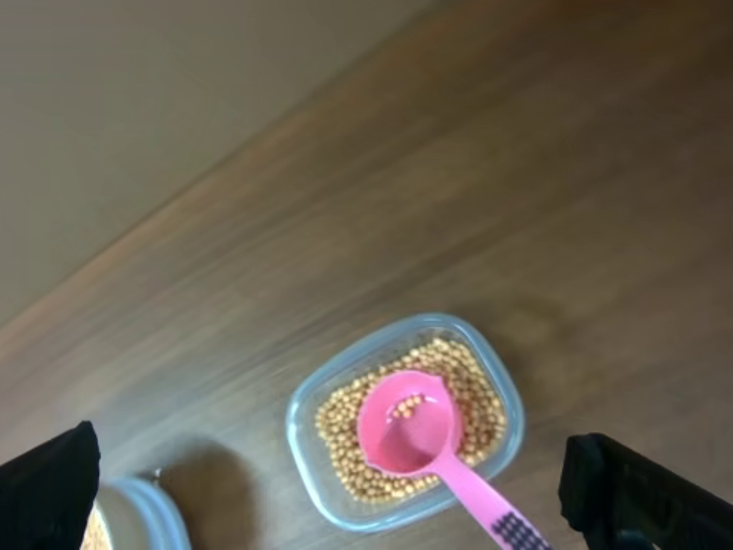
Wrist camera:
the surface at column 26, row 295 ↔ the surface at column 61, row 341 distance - 8 cm
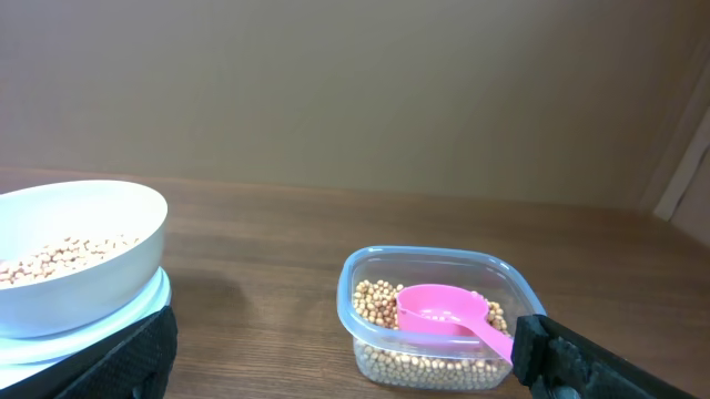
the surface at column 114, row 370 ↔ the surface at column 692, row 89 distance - 78 cm
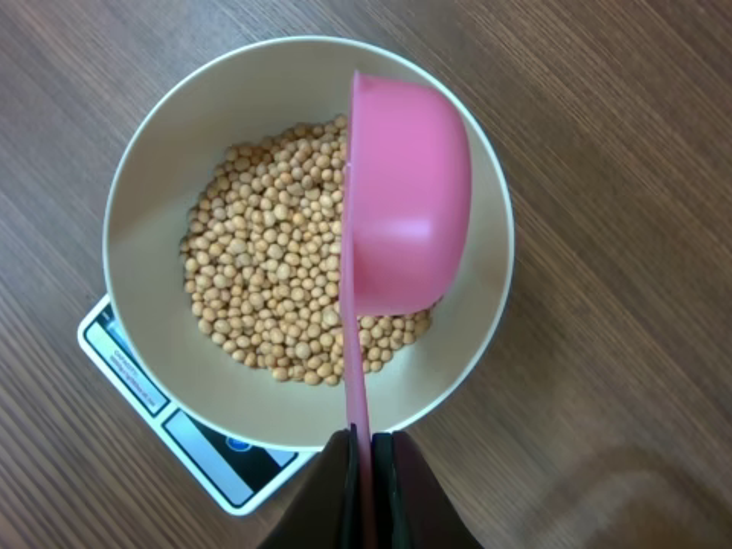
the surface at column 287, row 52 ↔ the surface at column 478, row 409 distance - 22 cm
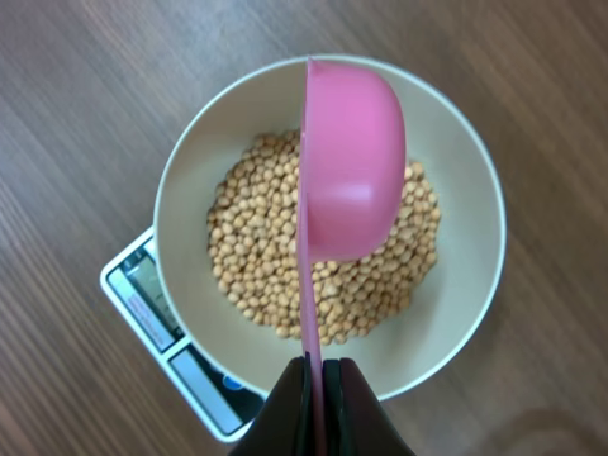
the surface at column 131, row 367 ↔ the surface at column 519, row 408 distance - 28 cm
